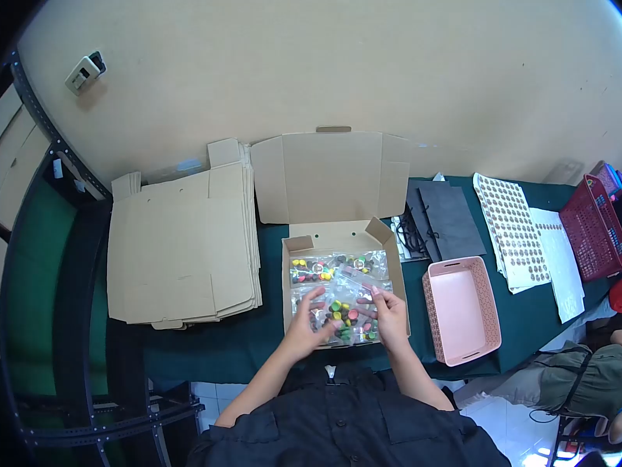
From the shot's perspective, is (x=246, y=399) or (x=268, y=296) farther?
(x=268, y=296)

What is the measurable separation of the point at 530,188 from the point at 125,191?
1.830 m

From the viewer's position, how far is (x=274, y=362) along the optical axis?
0.386 m

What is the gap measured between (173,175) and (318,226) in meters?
0.540

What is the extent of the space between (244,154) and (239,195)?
139mm

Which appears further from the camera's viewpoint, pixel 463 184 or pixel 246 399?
pixel 463 184

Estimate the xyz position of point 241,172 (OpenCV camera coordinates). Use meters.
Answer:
(-0.194, -0.168, 0.631)

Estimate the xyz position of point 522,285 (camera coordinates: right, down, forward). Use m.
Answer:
(0.809, 0.199, 0.632)

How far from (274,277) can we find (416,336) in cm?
47.5

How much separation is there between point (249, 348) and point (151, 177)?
0.659 m

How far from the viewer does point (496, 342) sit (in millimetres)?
525

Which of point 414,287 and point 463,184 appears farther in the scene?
point 463,184

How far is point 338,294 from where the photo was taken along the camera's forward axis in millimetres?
677

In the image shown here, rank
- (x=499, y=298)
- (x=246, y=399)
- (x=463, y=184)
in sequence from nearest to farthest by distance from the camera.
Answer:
(x=246, y=399) < (x=499, y=298) < (x=463, y=184)

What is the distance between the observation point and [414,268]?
71.3cm

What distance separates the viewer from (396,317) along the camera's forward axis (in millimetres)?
386

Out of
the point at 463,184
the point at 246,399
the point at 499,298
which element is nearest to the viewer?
the point at 246,399

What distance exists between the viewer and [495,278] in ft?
2.106

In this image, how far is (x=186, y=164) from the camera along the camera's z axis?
688mm

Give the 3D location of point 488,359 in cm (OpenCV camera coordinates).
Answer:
(57.3, 41.4, 53.4)

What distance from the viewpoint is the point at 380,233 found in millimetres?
743

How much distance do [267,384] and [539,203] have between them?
56.80 inches

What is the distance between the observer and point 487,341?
0.560m
